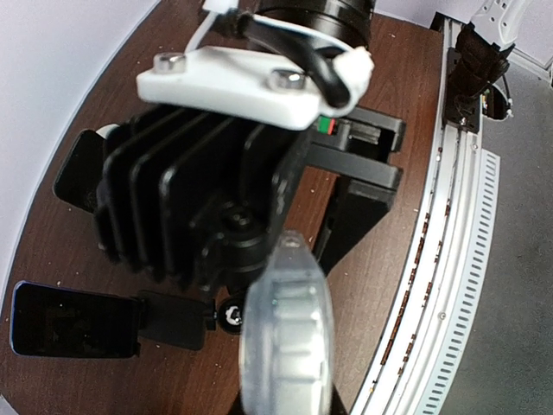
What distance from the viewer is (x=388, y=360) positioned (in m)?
0.340

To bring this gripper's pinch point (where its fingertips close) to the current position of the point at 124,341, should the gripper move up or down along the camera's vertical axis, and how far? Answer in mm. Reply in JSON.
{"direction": "down", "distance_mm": 85}

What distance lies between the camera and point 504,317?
0.330 meters

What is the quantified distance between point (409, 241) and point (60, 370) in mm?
634

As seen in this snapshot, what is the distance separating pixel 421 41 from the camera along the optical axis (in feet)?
1.531

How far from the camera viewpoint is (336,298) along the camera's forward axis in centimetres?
36.8

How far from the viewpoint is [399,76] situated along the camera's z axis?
447 millimetres

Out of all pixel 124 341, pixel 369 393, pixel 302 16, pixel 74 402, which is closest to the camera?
pixel 302 16

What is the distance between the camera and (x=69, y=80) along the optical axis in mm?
476

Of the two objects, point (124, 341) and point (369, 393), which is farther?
point (369, 393)

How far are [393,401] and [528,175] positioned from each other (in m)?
0.427

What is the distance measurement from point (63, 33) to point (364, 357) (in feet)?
2.670

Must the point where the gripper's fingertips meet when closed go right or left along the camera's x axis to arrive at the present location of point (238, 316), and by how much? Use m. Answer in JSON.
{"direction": "left", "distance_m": 0.033}

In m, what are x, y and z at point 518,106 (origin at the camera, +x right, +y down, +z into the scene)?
(0.456, -0.213, 0.410)

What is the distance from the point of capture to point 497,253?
354mm

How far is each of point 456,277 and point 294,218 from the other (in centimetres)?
24.9

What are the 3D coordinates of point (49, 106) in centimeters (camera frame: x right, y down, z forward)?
(-50.3, -23.5, 45.2)

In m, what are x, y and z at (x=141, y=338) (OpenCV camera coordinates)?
(-0.214, 0.183, 0.374)

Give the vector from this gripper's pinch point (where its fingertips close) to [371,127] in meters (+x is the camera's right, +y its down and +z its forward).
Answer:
(0.035, -0.089, 0.018)

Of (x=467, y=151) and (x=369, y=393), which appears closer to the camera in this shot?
(x=369, y=393)

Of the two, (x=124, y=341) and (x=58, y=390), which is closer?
(x=124, y=341)

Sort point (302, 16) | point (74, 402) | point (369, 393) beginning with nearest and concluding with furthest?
point (302, 16), point (369, 393), point (74, 402)

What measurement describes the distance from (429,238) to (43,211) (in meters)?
0.697

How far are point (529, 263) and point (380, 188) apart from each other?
0.432 m

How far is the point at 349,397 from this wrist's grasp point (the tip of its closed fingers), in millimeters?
318

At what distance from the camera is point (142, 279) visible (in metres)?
0.396

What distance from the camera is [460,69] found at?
38.3 cm
